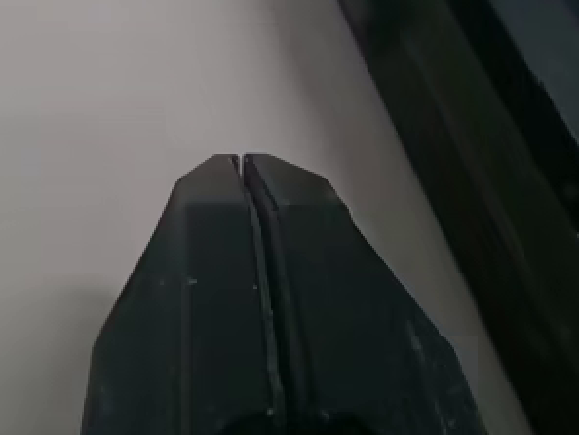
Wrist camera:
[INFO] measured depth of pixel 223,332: 6 centimeters
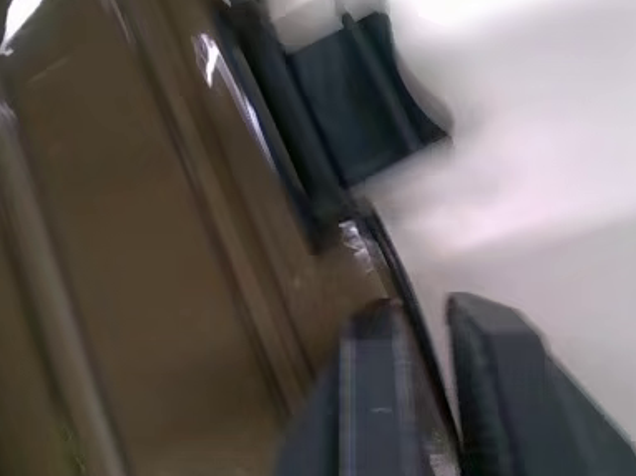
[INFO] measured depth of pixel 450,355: 8 centimeters
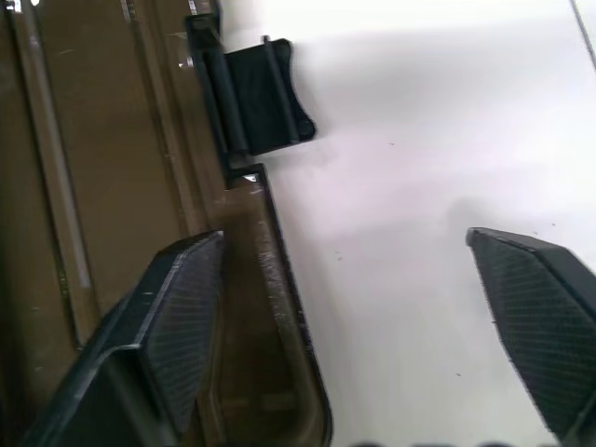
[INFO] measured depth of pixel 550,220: 12 centimeters
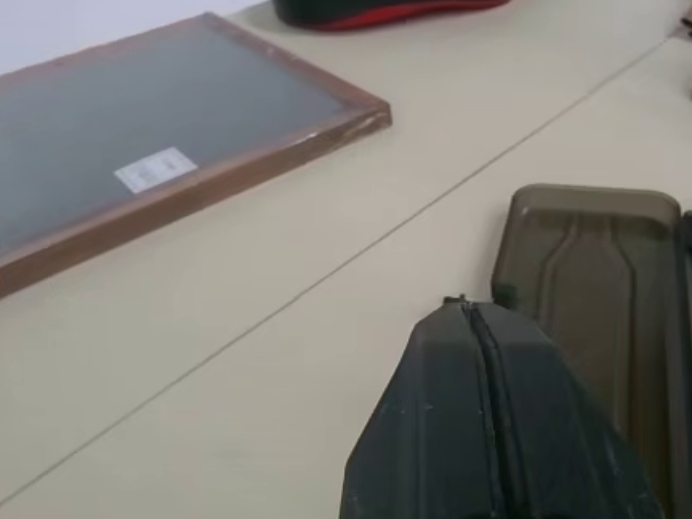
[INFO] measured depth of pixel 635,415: 21 centimeters
